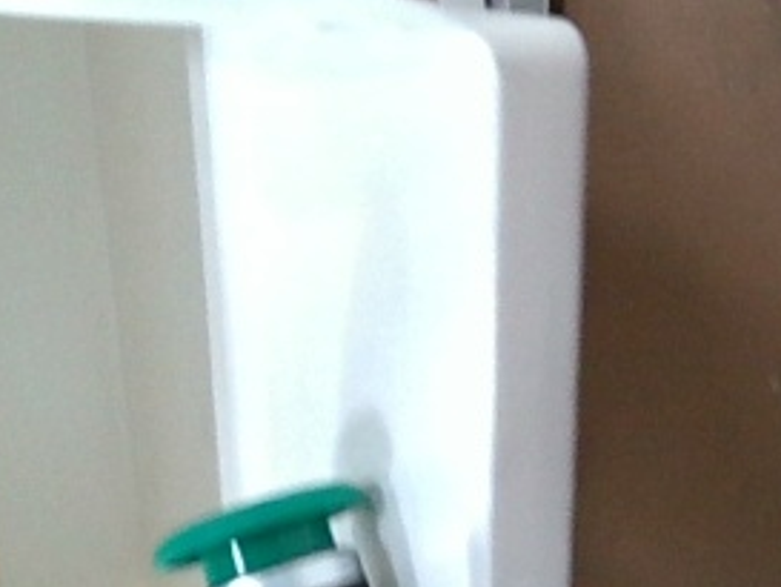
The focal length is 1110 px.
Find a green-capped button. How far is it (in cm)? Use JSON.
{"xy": [264, 534], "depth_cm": 21.1}
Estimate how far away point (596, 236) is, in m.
0.283
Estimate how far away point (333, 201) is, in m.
0.229
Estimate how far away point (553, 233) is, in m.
0.128
